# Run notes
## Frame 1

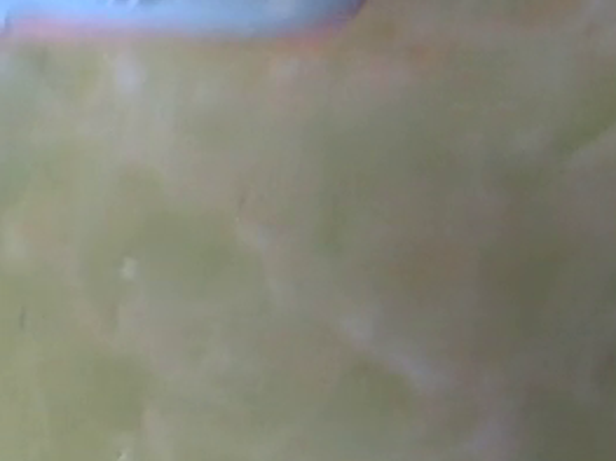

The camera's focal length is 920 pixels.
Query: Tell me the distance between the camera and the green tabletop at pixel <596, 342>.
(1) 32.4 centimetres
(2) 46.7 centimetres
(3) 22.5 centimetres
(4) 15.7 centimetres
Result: (4)
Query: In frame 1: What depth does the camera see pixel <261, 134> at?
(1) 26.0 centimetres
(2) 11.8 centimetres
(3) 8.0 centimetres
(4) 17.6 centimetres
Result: (4)
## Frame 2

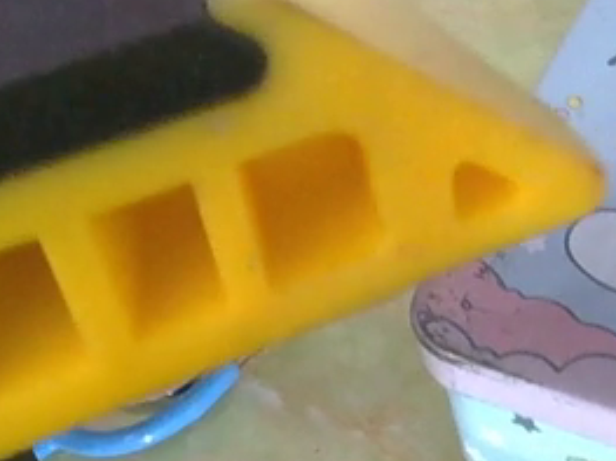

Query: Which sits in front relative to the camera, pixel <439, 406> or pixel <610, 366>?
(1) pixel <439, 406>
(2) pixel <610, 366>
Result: (2)
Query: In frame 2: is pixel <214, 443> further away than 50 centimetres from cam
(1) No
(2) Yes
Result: (1)
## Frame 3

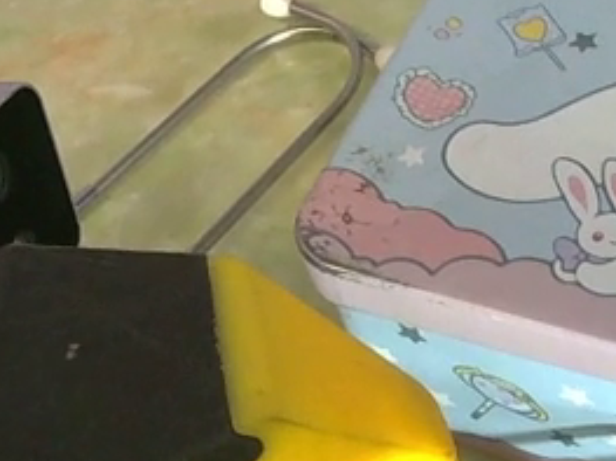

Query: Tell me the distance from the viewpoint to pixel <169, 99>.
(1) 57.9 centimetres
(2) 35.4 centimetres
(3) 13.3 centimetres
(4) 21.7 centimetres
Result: (2)
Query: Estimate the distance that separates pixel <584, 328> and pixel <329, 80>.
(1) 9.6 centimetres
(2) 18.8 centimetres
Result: (2)
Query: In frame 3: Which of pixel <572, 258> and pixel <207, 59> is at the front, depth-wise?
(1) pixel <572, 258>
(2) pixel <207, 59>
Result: (1)
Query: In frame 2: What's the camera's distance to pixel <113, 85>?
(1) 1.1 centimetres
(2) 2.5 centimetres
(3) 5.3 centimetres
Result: (3)
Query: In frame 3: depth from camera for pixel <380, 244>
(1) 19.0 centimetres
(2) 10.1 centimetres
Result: (1)
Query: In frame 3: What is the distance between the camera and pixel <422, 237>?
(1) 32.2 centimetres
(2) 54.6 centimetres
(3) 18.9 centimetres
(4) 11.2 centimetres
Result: (3)
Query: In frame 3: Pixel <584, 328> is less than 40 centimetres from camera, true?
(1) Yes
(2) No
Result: (1)
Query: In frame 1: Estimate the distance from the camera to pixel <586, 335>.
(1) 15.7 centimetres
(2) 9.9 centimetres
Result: (1)
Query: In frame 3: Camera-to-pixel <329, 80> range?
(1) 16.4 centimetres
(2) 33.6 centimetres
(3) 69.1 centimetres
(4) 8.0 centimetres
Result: (2)
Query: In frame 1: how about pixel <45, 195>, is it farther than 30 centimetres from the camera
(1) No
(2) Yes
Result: (1)
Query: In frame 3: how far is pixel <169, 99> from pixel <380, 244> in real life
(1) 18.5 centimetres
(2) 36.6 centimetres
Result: (1)
